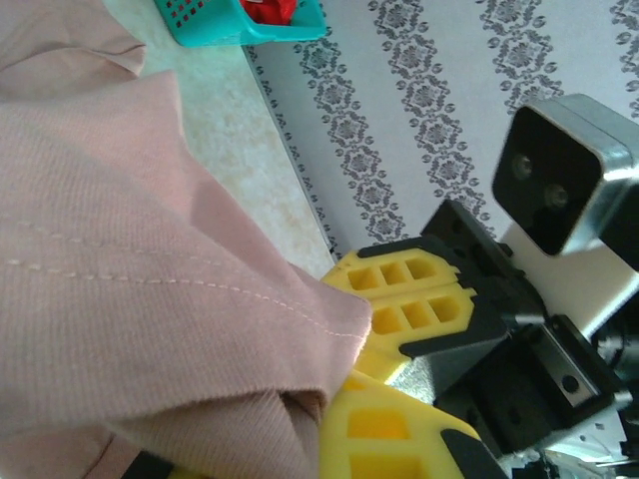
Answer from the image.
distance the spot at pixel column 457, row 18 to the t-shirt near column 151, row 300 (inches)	24.2
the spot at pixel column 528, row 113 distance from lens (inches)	5.2
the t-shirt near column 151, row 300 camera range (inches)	2.4
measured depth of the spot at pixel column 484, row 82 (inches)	21.7
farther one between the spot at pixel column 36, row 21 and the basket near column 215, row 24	basket near column 215, row 24
